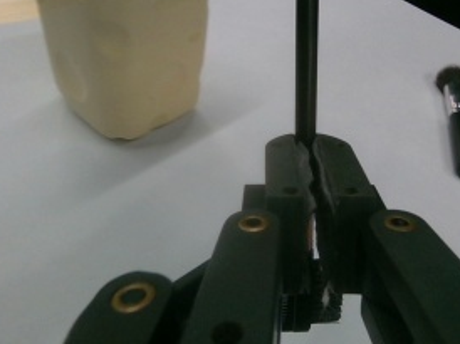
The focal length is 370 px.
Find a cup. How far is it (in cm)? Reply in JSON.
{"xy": [123, 34], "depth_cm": 19.0}
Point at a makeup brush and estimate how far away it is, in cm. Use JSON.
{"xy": [457, 119], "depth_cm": 34.1}
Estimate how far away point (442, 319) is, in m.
0.048
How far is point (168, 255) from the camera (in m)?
0.200
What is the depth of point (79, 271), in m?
0.184
